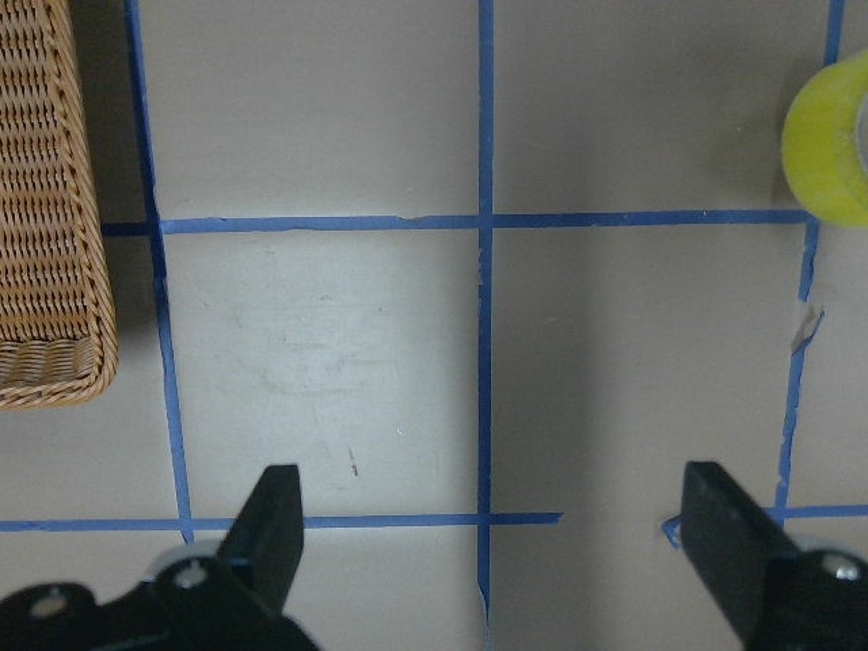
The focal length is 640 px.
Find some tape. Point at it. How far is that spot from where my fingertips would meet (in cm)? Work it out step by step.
Where the fingertips would meet: pixel (490, 477), depth ~ 15.9 cm
Tape: pixel (823, 168), depth ~ 38.2 cm
Forward = object depth - fingertip depth = 38.2 - 15.9 = 22.3 cm
Right of the fingertips ~ 21.7 cm
Down from the fingertips ~ -13.2 cm
Distance = sqrt(forward**2 + right**2 + down**2) = sqrt(22.3**2 + 21.7**2 + (-13.2)**2) = 33.8 cm
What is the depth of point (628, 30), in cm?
43.0
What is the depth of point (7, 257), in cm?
44.2
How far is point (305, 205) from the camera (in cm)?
45.4
